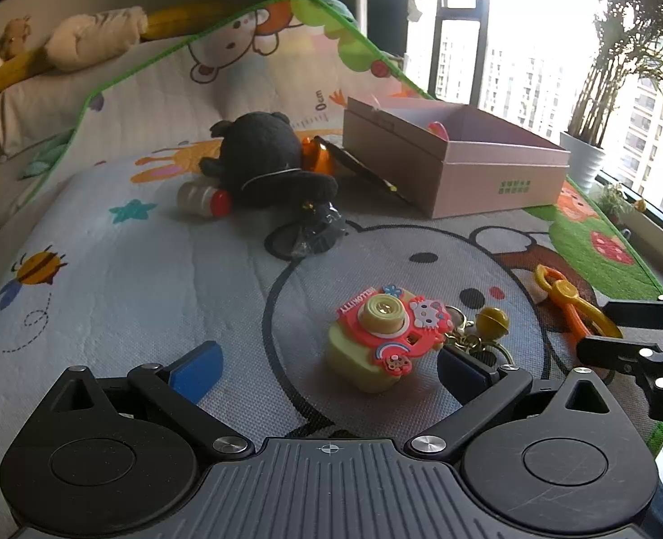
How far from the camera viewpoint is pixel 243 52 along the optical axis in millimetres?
582

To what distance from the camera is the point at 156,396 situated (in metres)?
0.075

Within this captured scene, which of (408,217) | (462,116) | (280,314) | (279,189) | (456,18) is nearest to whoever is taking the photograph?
(280,314)

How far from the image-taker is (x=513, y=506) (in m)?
0.039

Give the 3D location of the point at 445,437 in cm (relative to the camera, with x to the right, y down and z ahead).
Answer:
(2.5, 3.7, 6.4)

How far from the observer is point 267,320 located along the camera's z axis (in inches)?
7.07

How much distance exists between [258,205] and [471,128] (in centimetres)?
34.8

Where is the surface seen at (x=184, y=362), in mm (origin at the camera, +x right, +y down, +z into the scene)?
(-51, 33, 106)

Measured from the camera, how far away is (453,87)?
2.810m

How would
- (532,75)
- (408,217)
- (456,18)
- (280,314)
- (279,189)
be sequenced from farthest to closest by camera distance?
(456,18) → (532,75) → (408,217) → (279,189) → (280,314)

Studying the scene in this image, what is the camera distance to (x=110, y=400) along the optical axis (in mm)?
78

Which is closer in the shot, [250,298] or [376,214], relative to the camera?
[250,298]

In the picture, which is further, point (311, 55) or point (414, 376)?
point (311, 55)

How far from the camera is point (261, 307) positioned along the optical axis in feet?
0.613

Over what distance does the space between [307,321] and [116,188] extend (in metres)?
0.268

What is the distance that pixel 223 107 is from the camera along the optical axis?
2.115 ft

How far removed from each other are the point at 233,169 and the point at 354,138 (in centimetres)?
18.5

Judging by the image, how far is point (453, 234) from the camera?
0.261 m

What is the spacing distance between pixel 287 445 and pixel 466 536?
0.129ft

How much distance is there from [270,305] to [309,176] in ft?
0.321

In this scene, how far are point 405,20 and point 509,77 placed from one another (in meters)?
1.713

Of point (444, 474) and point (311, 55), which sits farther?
point (311, 55)

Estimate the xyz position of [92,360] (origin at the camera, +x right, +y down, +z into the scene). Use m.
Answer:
(-0.125, 0.048, 0.139)
